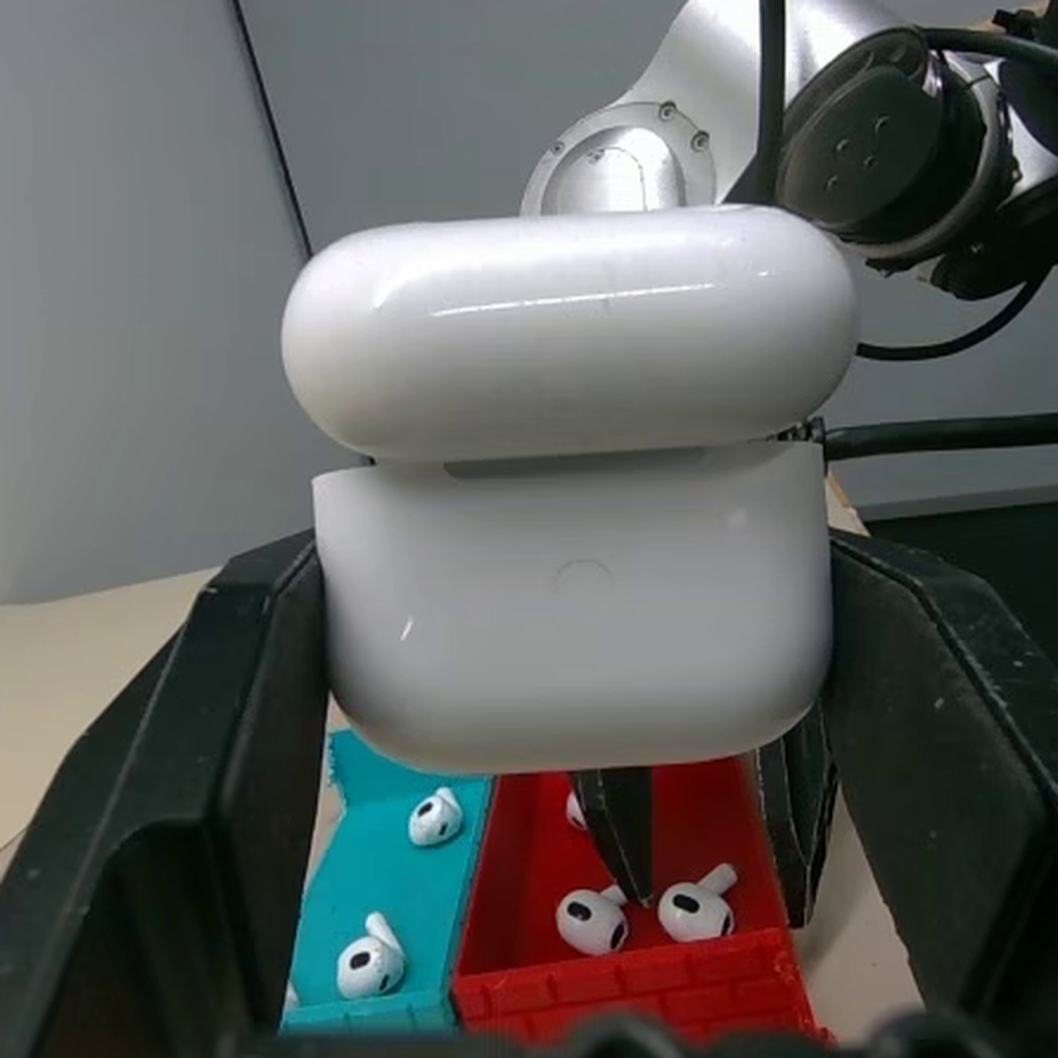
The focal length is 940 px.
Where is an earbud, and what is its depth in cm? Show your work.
Location: (373, 964)
Opposite edges: (349, 997), (393, 936)
Size in the image = √((393 - 349)² + (997 - 936)²) = 75 px
Actual size ≈ 1.9 cm
Distance from the camera = focal length · actual size / size in the image = 940 · 1.9 / 75 = 23.8 cm
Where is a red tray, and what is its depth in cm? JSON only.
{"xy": [520, 983], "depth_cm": 19.3}
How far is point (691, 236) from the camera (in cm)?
7.8
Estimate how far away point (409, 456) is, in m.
0.09
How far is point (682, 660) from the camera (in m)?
0.09
